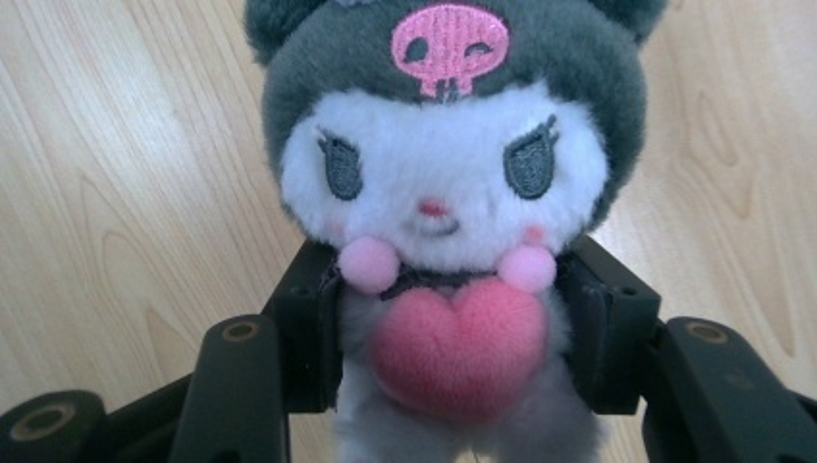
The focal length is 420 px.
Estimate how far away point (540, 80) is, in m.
0.065
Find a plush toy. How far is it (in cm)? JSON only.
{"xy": [455, 110], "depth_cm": 6.6}
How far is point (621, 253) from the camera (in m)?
0.196
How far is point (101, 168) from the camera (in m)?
0.201
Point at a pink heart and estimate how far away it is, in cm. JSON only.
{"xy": [457, 350], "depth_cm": 6.9}
